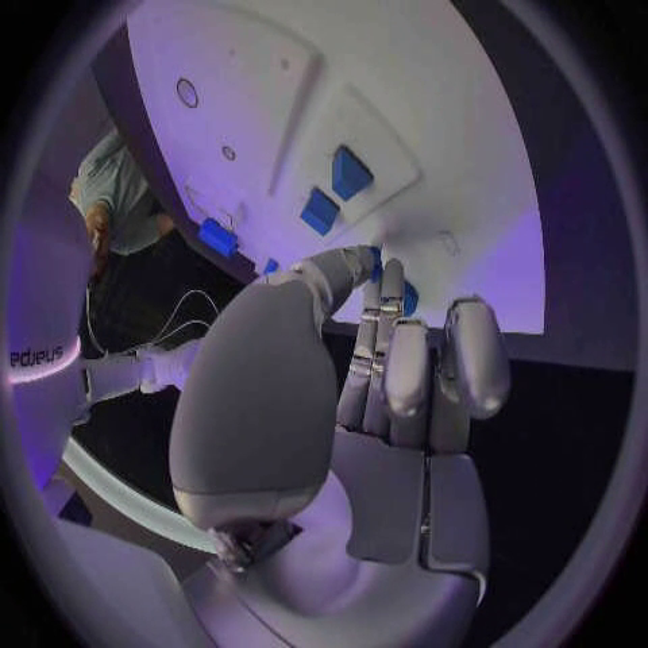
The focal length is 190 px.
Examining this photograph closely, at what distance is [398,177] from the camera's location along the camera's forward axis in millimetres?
82

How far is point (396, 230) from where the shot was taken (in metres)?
0.124

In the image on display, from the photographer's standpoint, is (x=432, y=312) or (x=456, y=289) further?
(x=432, y=312)

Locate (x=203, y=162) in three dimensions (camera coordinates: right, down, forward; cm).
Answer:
(-11.9, -12.6, 12.7)

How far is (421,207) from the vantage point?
3.83 inches

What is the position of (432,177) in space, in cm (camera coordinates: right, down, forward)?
(5.7, -6.4, 7.8)

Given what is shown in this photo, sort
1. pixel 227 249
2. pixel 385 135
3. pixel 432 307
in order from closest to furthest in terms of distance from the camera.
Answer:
pixel 385 135
pixel 432 307
pixel 227 249

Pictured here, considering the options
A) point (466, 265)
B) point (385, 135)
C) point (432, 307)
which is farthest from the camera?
point (432, 307)

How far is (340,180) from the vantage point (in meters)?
0.080

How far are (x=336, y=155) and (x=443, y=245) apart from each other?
8.9cm

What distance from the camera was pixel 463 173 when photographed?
0.066m

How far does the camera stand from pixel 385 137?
0.067 meters

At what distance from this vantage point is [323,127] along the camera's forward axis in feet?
0.245

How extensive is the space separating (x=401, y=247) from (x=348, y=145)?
3.19 inches

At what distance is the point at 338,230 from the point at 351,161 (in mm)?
61

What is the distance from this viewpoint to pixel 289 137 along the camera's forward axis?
0.089 m

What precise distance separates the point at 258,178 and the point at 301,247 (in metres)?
0.091

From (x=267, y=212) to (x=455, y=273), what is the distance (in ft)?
0.611

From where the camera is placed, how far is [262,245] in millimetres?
256

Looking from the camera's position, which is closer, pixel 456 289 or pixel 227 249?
pixel 456 289

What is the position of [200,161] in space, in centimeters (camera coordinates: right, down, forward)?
(-12.2, -12.8, 12.6)

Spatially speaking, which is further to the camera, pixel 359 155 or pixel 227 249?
pixel 227 249

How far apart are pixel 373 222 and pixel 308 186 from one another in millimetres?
52
